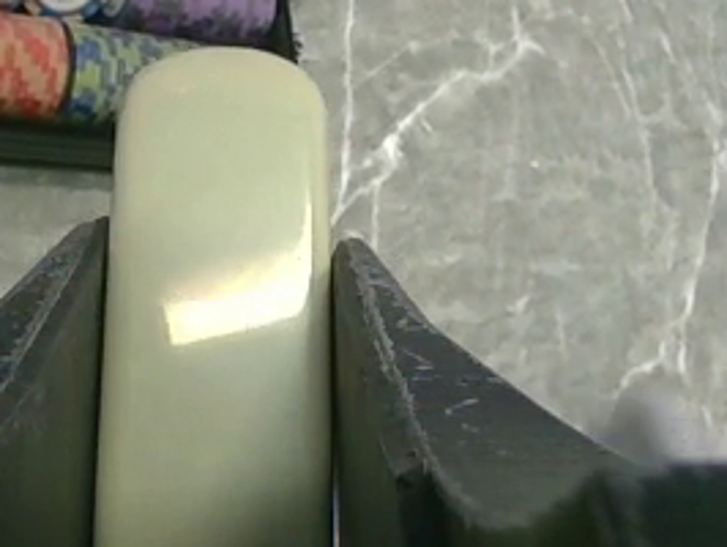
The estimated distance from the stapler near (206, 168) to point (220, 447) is 0.033 m.
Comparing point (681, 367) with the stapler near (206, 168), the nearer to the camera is the stapler near (206, 168).
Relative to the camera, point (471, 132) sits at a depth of 0.570 m.
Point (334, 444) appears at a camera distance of 0.134 m.
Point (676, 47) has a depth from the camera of 0.716 m.
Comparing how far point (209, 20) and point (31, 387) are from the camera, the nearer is point (31, 387).
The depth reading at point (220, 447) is 0.125 m.
